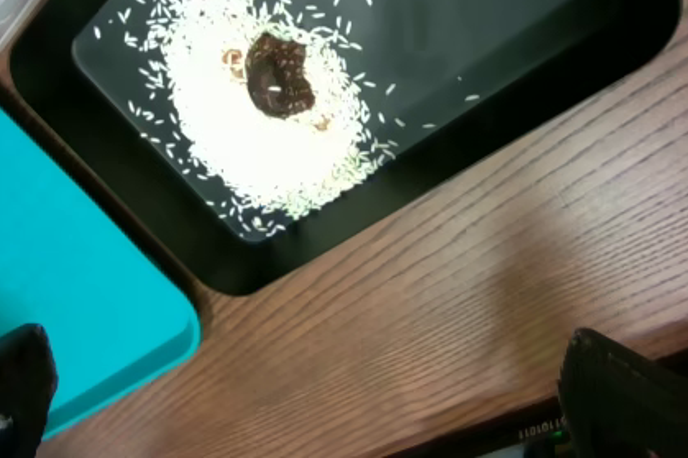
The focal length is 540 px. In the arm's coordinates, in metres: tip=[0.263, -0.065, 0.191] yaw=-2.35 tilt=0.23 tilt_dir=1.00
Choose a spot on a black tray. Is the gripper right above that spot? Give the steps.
Black tray: pixel (577, 45)
Where the gripper would land: (396, 54)
Gap right in the image ≈ 0.081 m
Gap up in the image ≈ 0.010 m
Image right, in the arm's axes = (cos(yaw), sin(yaw)) = (cos(-2.35), sin(-2.35)) = (-0.703, -0.711)
Image up, in the arm's axes = (-sin(yaw), cos(yaw)) = (0.711, -0.703)
Move = gap right · image right + gap up · image up = 0.081 · (-0.703, -0.711) + 0.010 · (0.711, -0.703) = (-0.050, -0.065) m
New position = tip + move = (0.263, -0.065) + (-0.050, -0.065) = (0.213, -0.130) m
Length of the move = √((-0.050)² + (-0.065)²) = 0.082 m
Lined up (within 0.02 m)? 0.082 ≥ 0.02, so no
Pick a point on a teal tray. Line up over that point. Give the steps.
Teal tray: pixel (0, 253)
Where the gripper would land: (396, 54)
Gap right in the image ≈ -0.289 m
Gap up in the image ≈ -0.177 m
Image right, in the arm's axes = (cos(yaw), sin(yaw)) = (cos(-2.35), sin(-2.35)) = (-0.703, -0.711)
Image up, in the arm's axes = (-sin(yaw), cos(yaw)) = (0.711, -0.703)
Move = gap right · image right + gap up · image up = -0.289 · (-0.703, -0.711) + (-0.177) · (0.711, -0.703) = (0.077, 0.330) m
New position = tip + move = (0.263, -0.065) + (0.077, 0.330) = (0.340, 0.265) m
Length of the move = √(0.077² + 0.330²) = 0.339 m
Lined up before moving (within 0.02 m)? 0.339 ≥ 0.02, so no
